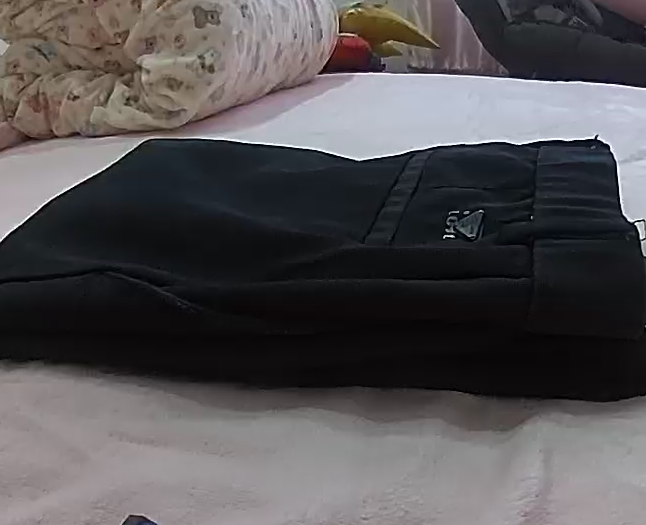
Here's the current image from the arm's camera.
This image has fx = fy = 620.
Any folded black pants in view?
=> yes
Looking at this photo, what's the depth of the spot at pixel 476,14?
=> approximately 168.8 cm
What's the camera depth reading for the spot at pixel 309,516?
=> approximately 15.6 cm
